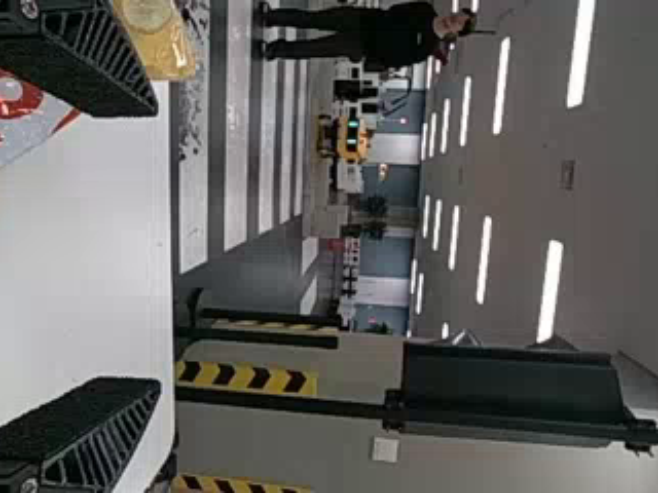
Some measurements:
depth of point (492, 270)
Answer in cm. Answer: 592.8cm
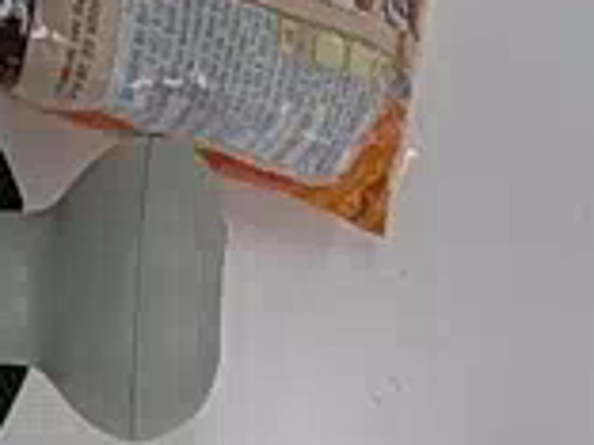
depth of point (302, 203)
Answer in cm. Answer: 37.0cm
